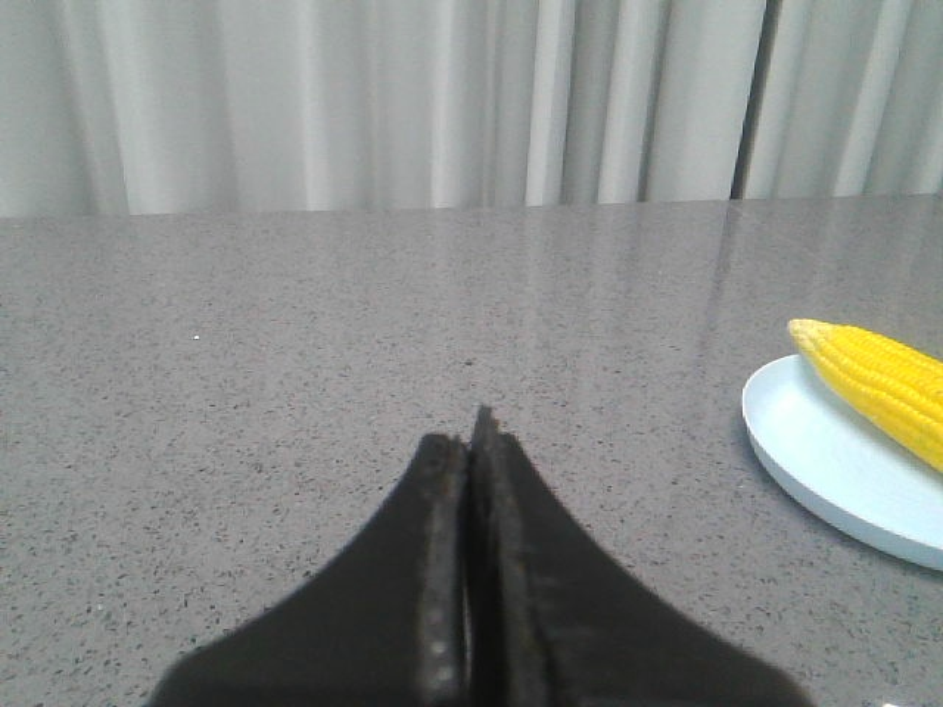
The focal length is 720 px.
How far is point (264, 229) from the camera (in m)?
0.706
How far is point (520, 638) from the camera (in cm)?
7.0
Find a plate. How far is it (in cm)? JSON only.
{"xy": [822, 452], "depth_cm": 39.6}
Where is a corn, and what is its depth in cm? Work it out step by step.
Pixel: (886, 379)
Opposite edges: (856, 410), (902, 345)
Apparent size = sqrt((902 - 856)^2 + (410 - 345)^2) = 80 px
Physical size ≈ 4.6 cm
Distance = focal length * physical size / apparent size = 720 * 4.6 / 80 = 41.4 cm
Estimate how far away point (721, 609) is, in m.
0.301
